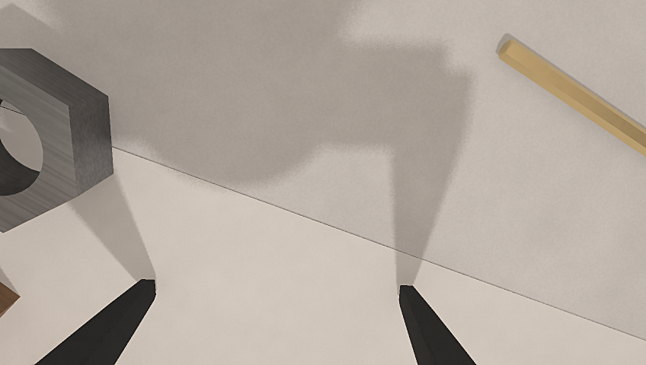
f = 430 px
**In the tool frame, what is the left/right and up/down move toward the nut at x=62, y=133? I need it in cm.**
Left: 4.7 cm, up: 5.3 cm.

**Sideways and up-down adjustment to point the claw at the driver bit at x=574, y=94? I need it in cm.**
Right: 8.1 cm, up: 6.1 cm.

